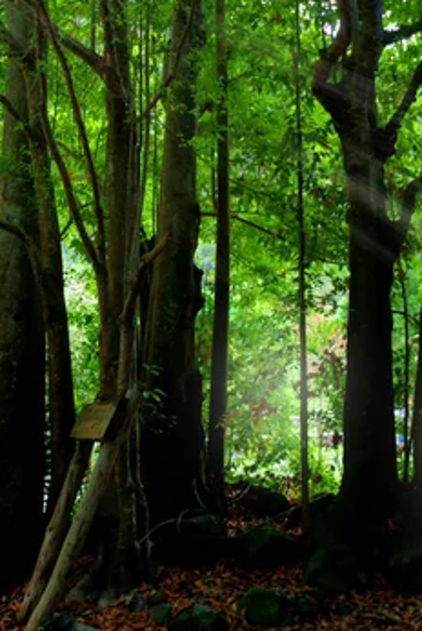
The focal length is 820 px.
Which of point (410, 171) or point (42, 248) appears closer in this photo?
point (42, 248)

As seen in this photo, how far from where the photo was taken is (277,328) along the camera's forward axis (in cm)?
1070

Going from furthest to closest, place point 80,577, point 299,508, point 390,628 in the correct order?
point 299,508
point 80,577
point 390,628

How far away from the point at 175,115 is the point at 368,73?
184 cm

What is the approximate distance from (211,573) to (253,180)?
12.2ft

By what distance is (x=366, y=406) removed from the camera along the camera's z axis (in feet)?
21.2

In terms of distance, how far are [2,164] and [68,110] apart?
1496 millimetres

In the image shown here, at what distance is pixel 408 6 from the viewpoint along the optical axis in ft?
22.2

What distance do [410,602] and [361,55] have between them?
411 centimetres

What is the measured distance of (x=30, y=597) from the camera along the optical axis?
5786 millimetres

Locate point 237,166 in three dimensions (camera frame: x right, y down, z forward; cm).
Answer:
(28, -156, 843)

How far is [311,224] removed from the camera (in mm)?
7693

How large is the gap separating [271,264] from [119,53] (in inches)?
171

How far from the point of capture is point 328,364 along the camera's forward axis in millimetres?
9748

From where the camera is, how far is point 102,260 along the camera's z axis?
5.70 meters

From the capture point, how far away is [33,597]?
577cm

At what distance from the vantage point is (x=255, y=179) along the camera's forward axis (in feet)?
27.0

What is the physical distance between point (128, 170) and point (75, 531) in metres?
2.39

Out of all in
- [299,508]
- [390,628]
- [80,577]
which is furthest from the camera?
[299,508]

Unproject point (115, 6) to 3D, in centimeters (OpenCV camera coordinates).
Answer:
(-68, -221, 562)

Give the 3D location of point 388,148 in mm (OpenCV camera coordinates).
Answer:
(1438, -1360, 6595)

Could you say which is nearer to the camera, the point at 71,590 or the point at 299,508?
the point at 71,590
